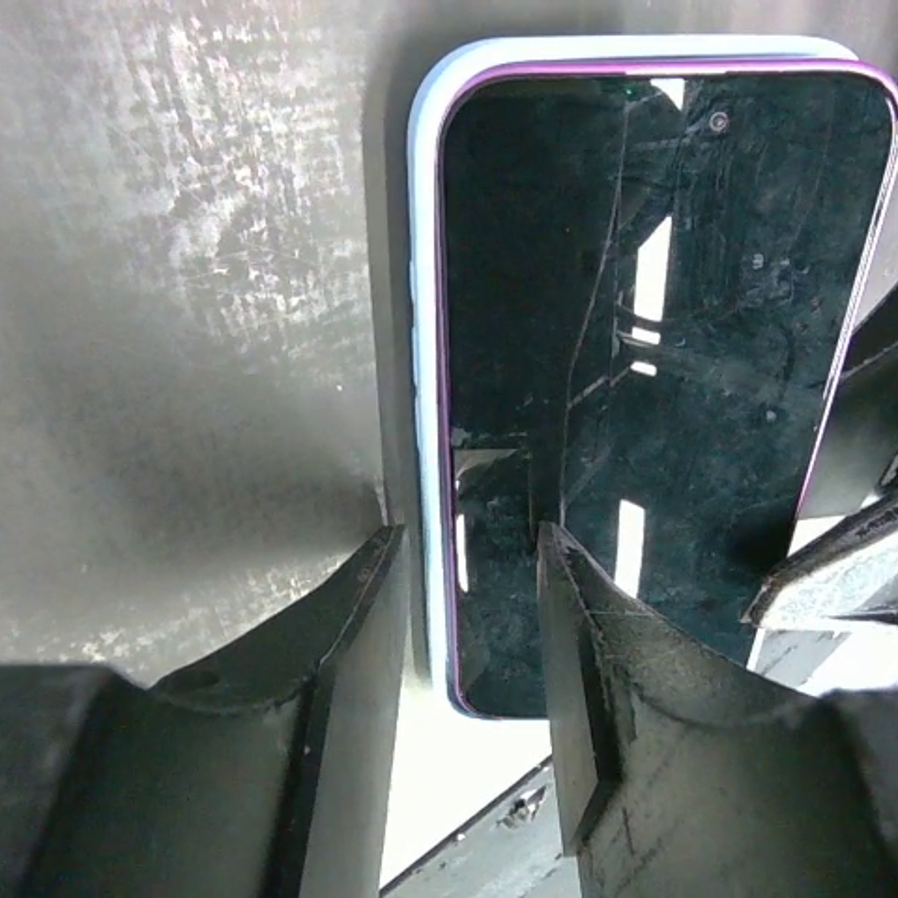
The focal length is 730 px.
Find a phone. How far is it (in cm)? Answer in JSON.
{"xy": [646, 214], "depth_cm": 11.8}
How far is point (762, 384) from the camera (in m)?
0.140
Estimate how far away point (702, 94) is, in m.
0.109
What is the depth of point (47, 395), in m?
0.098
